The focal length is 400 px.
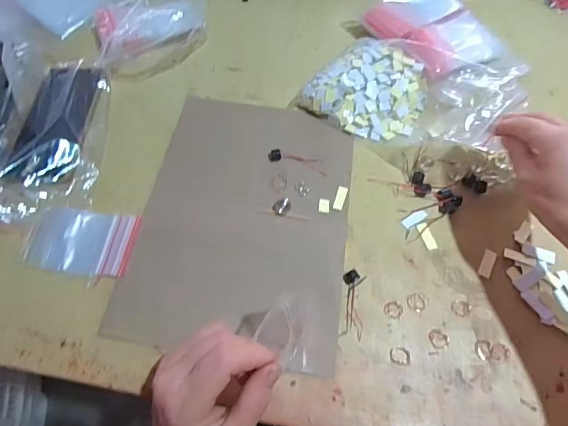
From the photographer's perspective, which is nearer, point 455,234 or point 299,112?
point 455,234

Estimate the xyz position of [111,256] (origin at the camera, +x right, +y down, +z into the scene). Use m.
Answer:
(-0.164, 0.040, 0.385)

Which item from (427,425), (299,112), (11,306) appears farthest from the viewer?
(299,112)

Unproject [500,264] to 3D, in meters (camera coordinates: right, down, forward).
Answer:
(0.205, 0.047, 0.392)

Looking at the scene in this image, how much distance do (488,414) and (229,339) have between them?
21.8cm

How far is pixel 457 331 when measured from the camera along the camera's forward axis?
1.200ft

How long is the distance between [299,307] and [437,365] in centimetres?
12.4

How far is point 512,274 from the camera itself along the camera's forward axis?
1.268ft

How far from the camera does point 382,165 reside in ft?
1.441

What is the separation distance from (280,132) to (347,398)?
0.274m

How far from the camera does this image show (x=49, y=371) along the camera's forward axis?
1.128 feet

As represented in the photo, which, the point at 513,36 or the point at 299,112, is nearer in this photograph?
the point at 299,112

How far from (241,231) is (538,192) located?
10.18 inches

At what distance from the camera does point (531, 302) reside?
372 millimetres

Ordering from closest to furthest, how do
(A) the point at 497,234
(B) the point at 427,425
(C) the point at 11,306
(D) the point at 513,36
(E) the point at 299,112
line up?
(B) the point at 427,425, (C) the point at 11,306, (A) the point at 497,234, (E) the point at 299,112, (D) the point at 513,36

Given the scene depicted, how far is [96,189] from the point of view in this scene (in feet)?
1.392

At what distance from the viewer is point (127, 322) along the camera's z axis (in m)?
0.361

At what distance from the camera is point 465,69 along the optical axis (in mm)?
460

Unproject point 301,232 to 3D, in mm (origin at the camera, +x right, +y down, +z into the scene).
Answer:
(17, 18, 402)

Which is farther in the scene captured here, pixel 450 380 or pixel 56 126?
pixel 56 126

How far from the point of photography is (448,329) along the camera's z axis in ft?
1.201

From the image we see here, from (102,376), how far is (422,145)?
38.6cm

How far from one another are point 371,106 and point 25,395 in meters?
0.956
